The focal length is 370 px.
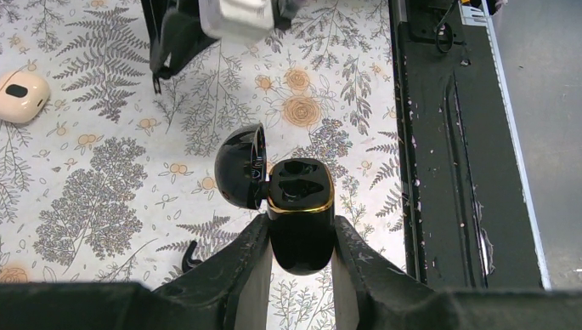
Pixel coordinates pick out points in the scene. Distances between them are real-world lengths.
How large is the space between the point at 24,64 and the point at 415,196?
1.433 feet

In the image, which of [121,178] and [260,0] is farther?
[121,178]

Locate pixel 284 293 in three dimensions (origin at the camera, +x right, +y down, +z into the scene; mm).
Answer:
(-6, 115, 324)

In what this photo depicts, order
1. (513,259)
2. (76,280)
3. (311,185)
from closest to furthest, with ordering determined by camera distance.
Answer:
(311,185), (76,280), (513,259)

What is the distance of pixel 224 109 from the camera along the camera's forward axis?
1.306ft

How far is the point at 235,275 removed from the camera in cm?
8.5

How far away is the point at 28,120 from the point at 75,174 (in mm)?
76

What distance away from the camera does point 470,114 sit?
417 millimetres

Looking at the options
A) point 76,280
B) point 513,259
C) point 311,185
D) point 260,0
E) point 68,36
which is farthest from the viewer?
point 68,36

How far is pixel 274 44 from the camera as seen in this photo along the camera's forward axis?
44.0 cm

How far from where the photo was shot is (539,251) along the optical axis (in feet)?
1.162

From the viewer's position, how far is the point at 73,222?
336mm

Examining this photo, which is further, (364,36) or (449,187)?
(364,36)

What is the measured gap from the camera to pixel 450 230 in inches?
14.13

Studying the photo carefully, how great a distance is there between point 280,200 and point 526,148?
400 mm

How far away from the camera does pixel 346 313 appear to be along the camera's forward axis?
9.3 centimetres

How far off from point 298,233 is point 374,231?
255mm

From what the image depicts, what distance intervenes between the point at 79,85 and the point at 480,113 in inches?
17.56

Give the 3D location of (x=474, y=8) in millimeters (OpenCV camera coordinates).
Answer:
(251, -214, 492)

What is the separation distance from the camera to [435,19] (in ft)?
1.538

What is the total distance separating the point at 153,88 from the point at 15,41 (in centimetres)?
16.1

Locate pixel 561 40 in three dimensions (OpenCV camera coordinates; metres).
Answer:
(0.367, -0.169, 0.481)

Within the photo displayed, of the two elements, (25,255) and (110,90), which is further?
(110,90)
